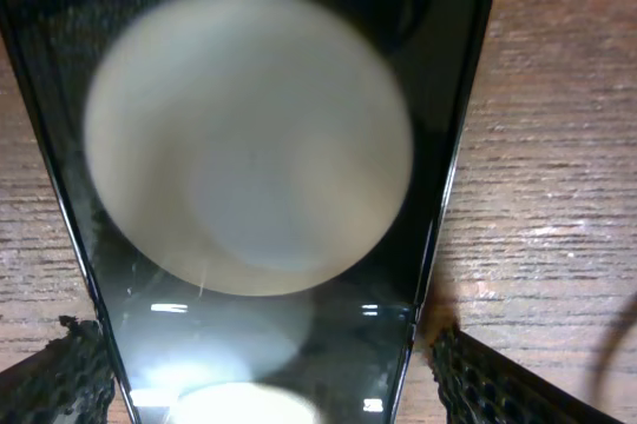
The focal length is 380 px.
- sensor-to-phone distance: 9.4 cm
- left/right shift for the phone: right by 0.6 cm
